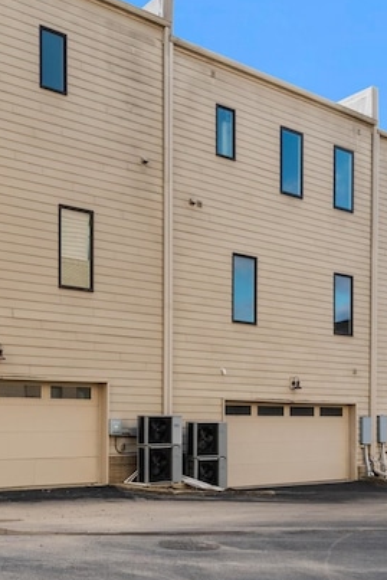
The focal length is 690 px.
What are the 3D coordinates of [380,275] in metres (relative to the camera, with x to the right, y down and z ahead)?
(5.49, -0.33, 20.70)

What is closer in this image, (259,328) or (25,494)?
(25,494)

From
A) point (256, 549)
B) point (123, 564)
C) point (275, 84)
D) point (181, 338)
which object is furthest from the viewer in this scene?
point (275, 84)

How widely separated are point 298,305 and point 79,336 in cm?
669

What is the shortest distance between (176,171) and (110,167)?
5.99 feet

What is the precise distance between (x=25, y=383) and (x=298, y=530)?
6651mm

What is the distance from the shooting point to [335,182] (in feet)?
66.5

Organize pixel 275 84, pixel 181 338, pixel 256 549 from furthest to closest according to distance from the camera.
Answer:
1. pixel 275 84
2. pixel 181 338
3. pixel 256 549

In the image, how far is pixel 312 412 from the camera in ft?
60.9

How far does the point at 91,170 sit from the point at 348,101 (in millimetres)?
10005

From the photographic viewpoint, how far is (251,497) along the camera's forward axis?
14.0 m

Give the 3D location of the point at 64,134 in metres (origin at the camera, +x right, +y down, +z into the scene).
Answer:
(-2.74, -3.18, 15.01)

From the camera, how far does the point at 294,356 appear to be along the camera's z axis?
18142 mm

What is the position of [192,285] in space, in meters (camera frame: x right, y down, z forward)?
(-0.04, -0.04, 16.45)

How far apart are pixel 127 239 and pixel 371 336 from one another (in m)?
8.42

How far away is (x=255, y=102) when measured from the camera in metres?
18.7

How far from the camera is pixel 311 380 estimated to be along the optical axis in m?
18.4

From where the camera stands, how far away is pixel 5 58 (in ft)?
47.4

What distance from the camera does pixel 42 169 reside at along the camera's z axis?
14.6 meters

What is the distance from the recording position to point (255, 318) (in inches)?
689

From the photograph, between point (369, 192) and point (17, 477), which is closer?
point (17, 477)

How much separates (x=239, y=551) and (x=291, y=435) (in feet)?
34.8

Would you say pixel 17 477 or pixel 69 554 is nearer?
pixel 69 554
